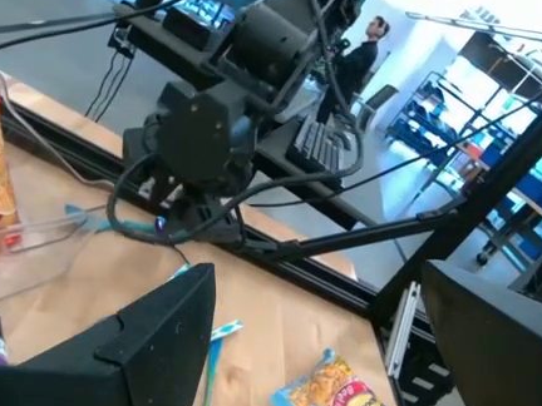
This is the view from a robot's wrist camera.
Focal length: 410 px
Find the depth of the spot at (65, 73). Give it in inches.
Estimated at 106.1 inches.
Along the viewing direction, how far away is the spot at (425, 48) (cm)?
445.8 centimeters, roughly.
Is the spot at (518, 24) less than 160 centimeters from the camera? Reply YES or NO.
NO.
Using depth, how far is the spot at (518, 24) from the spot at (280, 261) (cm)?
Around 463.1 centimeters.
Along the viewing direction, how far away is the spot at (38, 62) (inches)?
Roughly 102.2 inches from the viewpoint.
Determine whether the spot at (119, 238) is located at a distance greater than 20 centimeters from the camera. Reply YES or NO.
YES.
